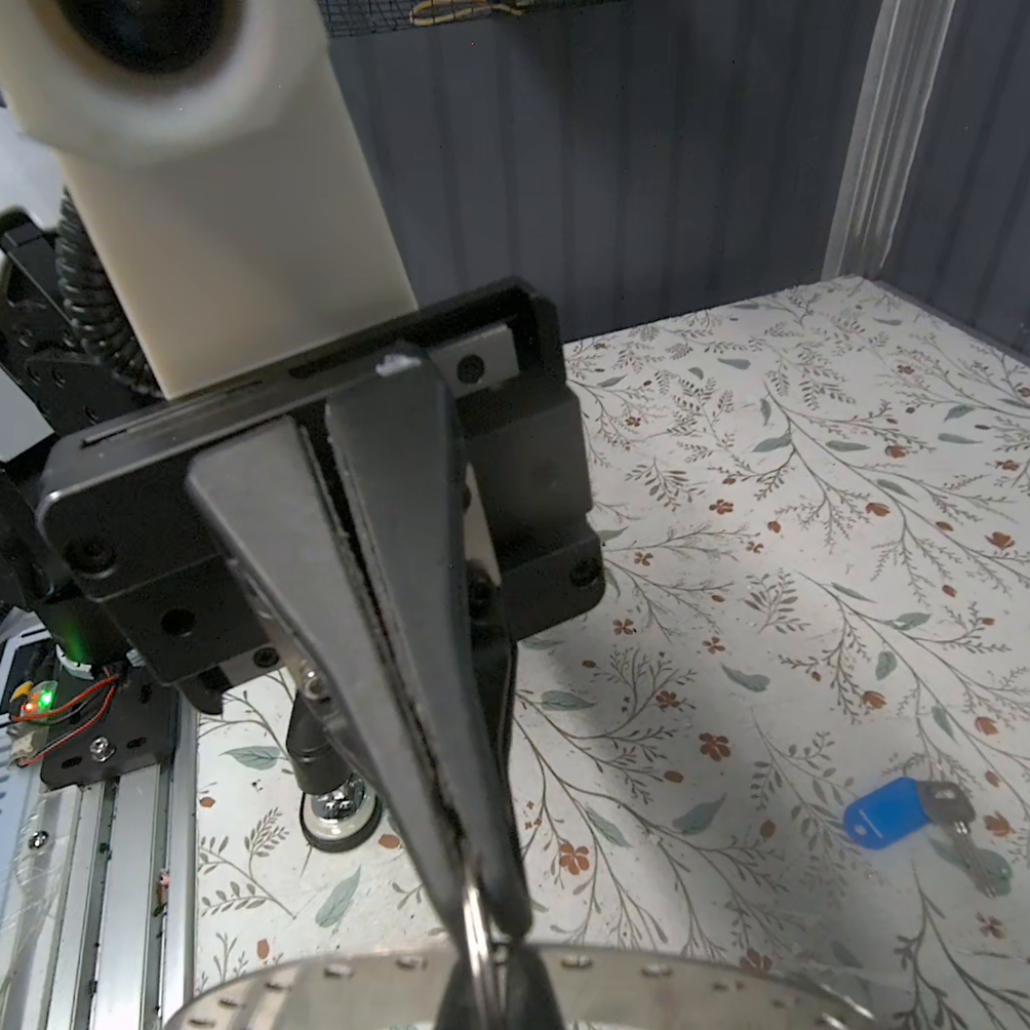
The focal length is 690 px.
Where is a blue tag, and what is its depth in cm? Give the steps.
Location: (889, 814)
Edges: (849, 834), (919, 798)
Span in pixels = sqrt((919 - 849)^2 + (834 - 798)^2) = 79 px
Real span: about 3.9 cm
Distance = focal length * real span / span in pixels = 690 * 3.9 / 79 = 34.1 cm
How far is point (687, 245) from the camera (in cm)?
73.3
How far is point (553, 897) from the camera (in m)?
0.32
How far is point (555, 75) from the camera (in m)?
0.60
